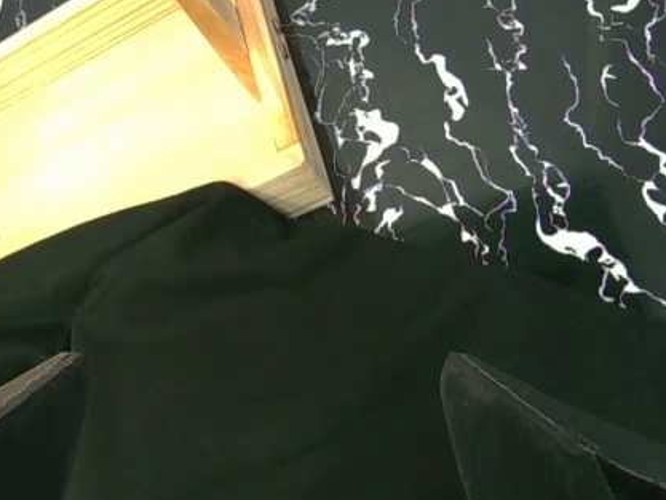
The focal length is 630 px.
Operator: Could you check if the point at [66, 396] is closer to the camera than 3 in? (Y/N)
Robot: N.
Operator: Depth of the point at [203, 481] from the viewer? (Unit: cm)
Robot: It's 32.1 cm away.
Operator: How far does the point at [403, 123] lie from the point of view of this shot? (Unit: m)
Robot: The depth is 0.409 m.
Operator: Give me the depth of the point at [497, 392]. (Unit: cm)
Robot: 11.8 cm or so.
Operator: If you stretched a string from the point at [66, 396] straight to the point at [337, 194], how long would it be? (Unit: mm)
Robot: 294 mm
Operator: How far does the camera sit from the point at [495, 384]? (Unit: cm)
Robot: The camera is 12.0 cm from the point at [495, 384].
